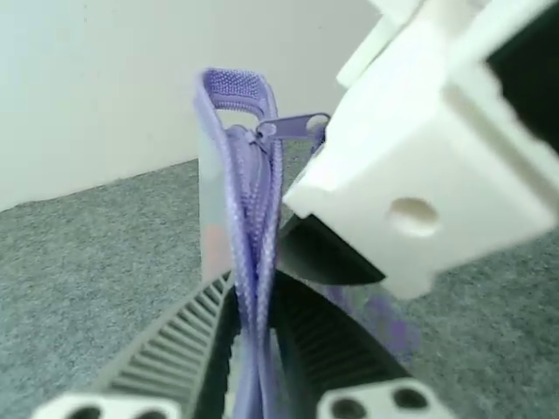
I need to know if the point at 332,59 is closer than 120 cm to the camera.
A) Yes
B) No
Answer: A
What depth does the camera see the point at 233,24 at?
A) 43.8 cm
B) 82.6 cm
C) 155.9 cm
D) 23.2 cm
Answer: A
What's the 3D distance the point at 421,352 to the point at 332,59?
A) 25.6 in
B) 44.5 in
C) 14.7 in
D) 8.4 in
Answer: C
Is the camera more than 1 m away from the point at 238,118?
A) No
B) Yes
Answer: A
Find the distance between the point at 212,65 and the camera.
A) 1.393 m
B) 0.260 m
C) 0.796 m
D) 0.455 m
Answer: D
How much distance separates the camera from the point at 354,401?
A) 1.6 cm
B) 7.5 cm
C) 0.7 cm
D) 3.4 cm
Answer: B
